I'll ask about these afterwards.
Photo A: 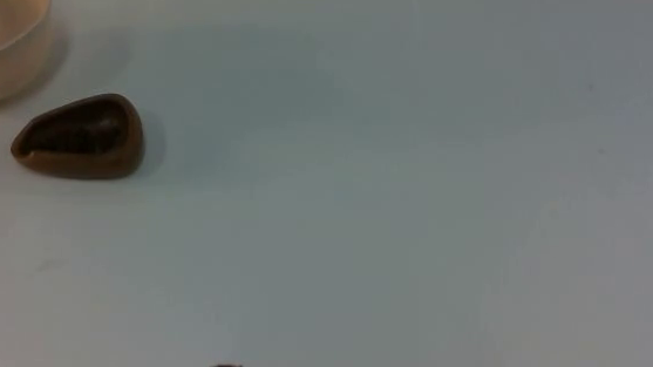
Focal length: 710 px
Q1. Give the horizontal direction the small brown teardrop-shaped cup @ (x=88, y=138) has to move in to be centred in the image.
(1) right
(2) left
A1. 1

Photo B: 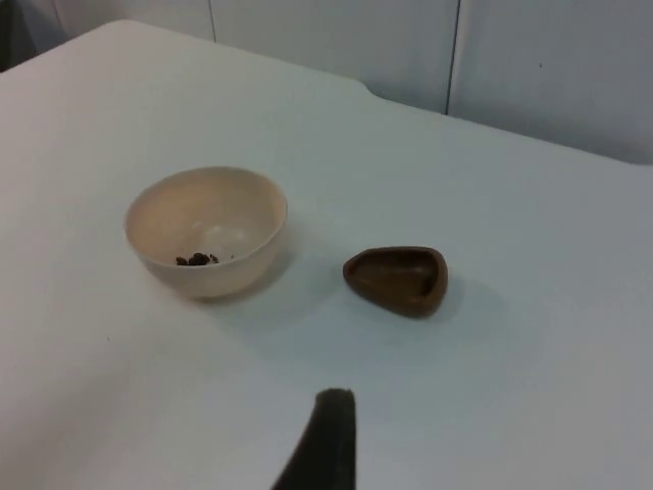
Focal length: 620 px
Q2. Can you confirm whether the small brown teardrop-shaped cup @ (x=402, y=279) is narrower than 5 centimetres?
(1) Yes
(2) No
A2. 2

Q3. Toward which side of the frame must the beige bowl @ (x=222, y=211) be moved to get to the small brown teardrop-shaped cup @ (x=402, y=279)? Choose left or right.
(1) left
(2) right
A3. 2

